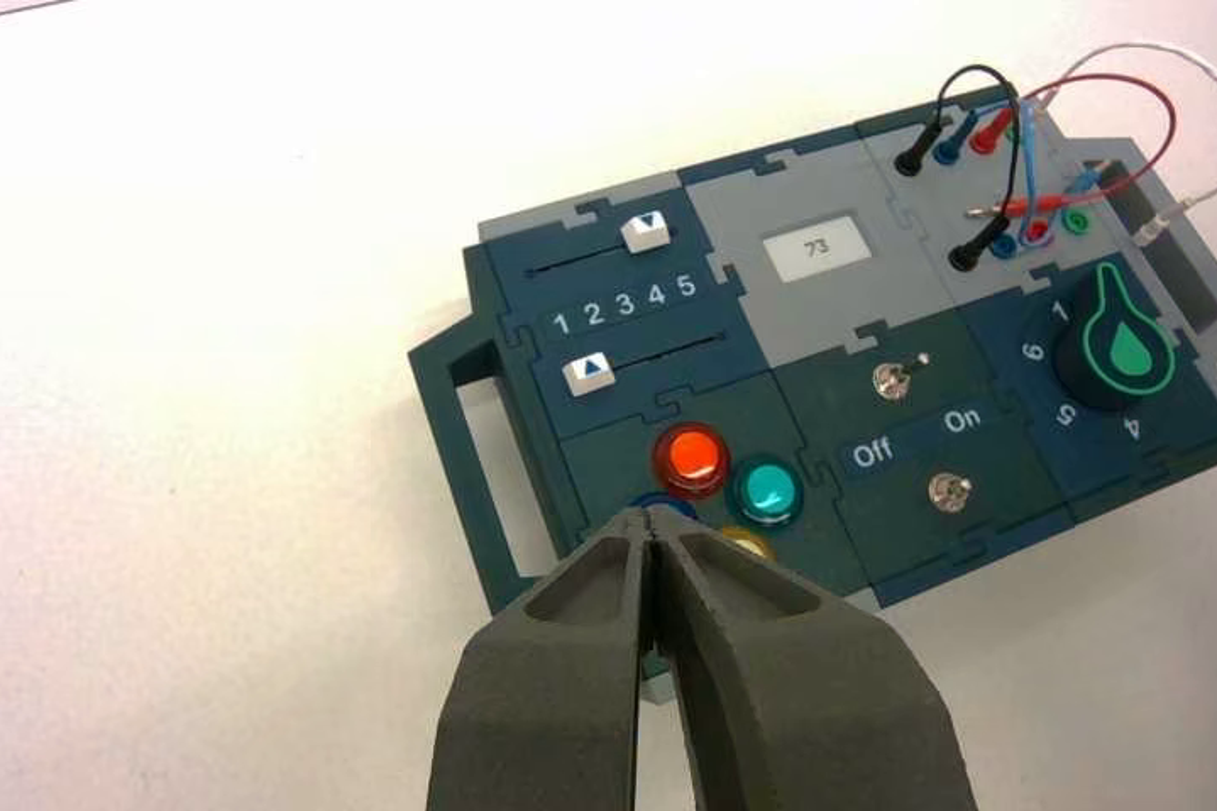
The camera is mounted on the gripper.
Query: How wide is the green knob at (1111, 351), for grasping purposes?
A: 100 mm
B: 460 mm
C: 47 mm
D: 215 mm
Result: C
Query: What's the depth of the green knob at (1111, 351) in this frame?
A: 634 mm
B: 317 mm
C: 159 mm
Result: B
